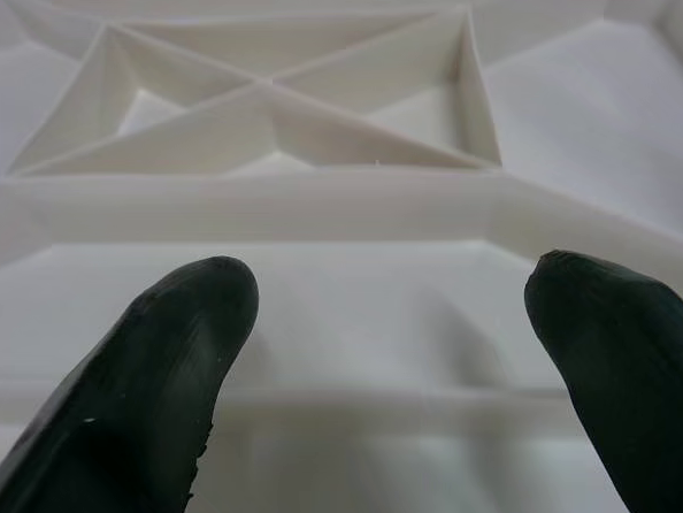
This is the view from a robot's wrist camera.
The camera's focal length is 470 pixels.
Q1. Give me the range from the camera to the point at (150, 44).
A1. The depth is 19 cm.

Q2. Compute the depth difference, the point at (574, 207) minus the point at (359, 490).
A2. About 3 cm further away.

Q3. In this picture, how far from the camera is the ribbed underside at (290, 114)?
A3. 17 cm, roughly.

